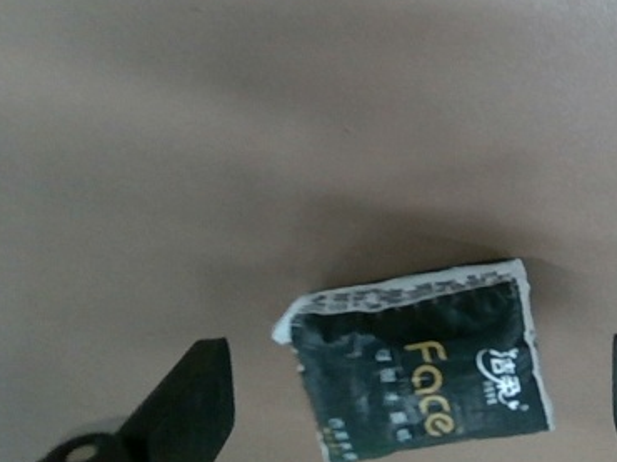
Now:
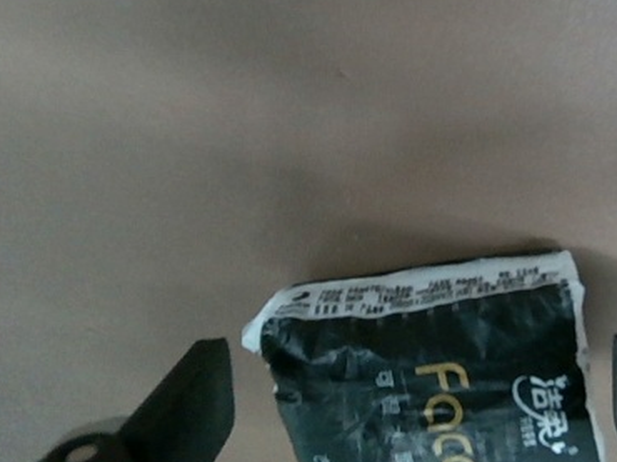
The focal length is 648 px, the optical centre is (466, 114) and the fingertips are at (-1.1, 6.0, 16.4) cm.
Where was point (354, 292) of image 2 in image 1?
[359, 294]
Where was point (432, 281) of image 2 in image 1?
[417, 284]
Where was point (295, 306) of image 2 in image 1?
[315, 305]
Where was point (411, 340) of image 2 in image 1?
[402, 326]
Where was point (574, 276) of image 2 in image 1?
[522, 276]
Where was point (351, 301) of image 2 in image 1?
[356, 300]
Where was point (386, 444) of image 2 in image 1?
[384, 406]
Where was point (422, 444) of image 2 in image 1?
[412, 405]
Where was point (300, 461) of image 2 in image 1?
[320, 424]
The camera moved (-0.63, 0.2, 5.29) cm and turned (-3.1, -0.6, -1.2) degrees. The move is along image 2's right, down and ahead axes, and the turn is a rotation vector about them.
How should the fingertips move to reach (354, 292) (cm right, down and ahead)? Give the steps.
Same point in image 1: (359, 294)
Lens distortion: small
With the camera's turn undone = (359, 294) rotated by (3.1, 0.6, 1.2) degrees = (364, 254)
Parallax in y = 254 - 292 = -38 px
Pixels from centre = 254 - 114 = 140 px
Depth = (focal length * move down - pixels from centre * move ahead) / parallax = (648 * 0.2 - 140 * 5.29) / (-38) = (129.6 - 740.6) / (-38) = -611 / (-38) = 16.1 cm
Right of the camera = (x - centre x) * depth / focal length = (354 - 466) * 16.1 / 648 = -2.8 cm
Down from the camera = (y - centre y) * depth / focal length = (292 - 114) * 16.1 / 648 = 4.4 cm
Offset = (right, down, depth) - fingertips = (-2.8, 4.4, 16.1) - (-1.1, 6.0, 16.4) = (-1.7, -1.6, -0.3) cm
Between the fingers? maybe
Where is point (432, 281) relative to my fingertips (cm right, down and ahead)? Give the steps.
Same point in image 1: (417, 284)
Lens distortion: small
With the camera's turn undone = (417, 284) rotated by (3.1, 0.6, 1.2) degrees = (421, 246)
Parallax in y = 246 - 281 = -35 px
Pixels from centre = 246 - 114 = 132 px
Depth = (focal length * move down - pixels from centre * move ahead) / parallax = (648 * 0.2 - 132 * 5.29) / (-35) = (129.6 - 698.28) / (-35) = -568.68 / (-35) = 16.2 cm
Right of the camera = (x - centre x) * depth / focal length = (432 - 466) * 16.2 / 648 = -0.8 cm
Down from the camera = (y - centre y) * depth / focal length = (281 - 114) * 16.2 / 648 = 4.2 cm
Offset = (right, down, depth) - fingertips = (-0.8, 4.2, 16.2) - (-1.1, 6.0, 16.4) = (0.3, -1.8, -0.2) cm
Between the fingers? maybe
